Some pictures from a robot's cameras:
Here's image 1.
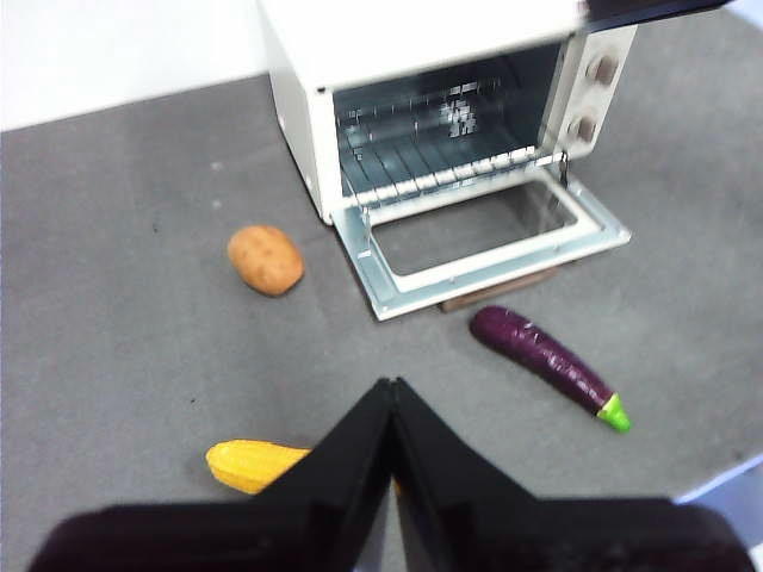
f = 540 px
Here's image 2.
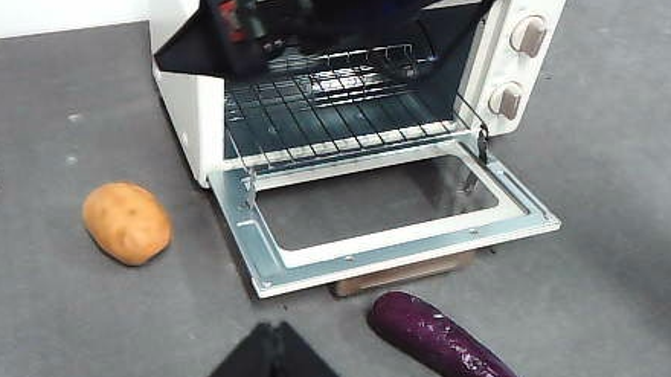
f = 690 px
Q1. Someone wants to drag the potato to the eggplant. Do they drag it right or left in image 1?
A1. right

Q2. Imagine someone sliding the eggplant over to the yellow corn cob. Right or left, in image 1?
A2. left

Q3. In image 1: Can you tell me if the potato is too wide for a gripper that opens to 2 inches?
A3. yes

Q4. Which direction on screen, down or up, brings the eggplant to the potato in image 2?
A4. up

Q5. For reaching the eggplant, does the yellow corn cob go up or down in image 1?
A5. up

